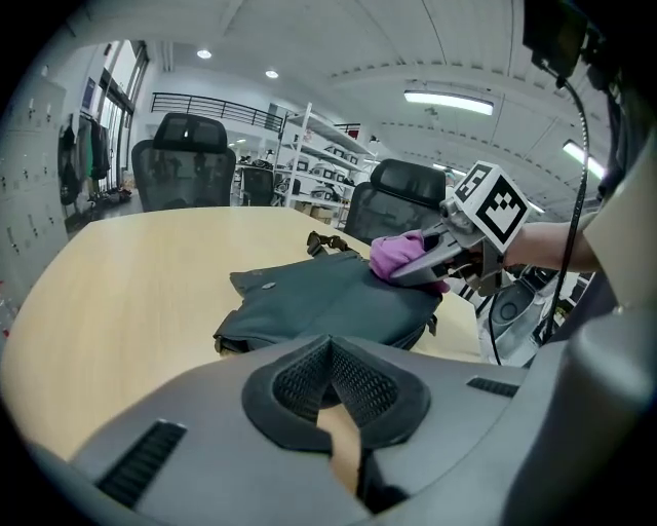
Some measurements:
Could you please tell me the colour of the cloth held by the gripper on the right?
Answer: The cloth is purple.
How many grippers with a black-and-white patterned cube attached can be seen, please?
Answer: Just one.
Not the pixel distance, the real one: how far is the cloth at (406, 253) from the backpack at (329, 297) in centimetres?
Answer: approx. 12.3 centimeters
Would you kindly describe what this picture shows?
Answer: A hand-held gripper with a patterned cube holds a piece of fabric over a dark bag on a wooden table, with office chairs and shelves in a bright, high-ceilinged room behind.
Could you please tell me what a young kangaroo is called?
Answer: A young kangaroo is called a joey.
